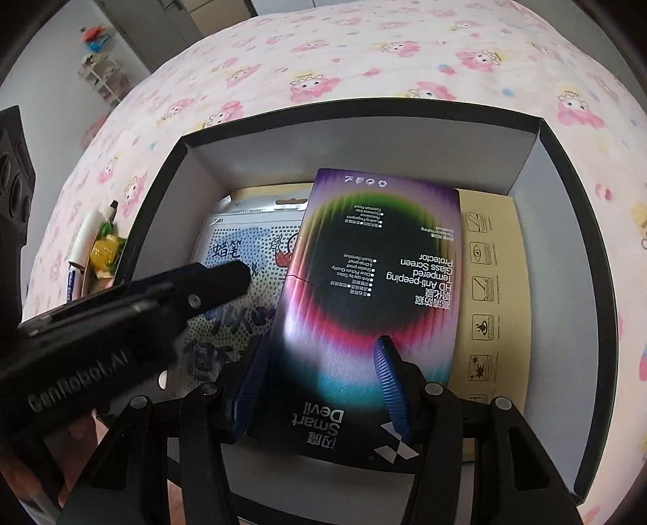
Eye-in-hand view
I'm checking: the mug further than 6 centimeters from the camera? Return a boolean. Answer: I don't see any mug in this image.
Guess how far the spot at 241,148 is from the lens. Give it in cm. Answer: 18.0 centimeters
Which sits further from the lens, the spot at 182,387 or the spot at 459,242? Answer: the spot at 182,387
Guess how far the dotted cartoon packet is from the lens. Give it in cm. Answer: 18.8 centimeters
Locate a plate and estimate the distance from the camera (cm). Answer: I can't spot any plate.
Find a tan cardboard sheet and give the pixel. Answer: 497,283
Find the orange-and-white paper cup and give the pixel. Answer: No orange-and-white paper cup in view, so I can't say.
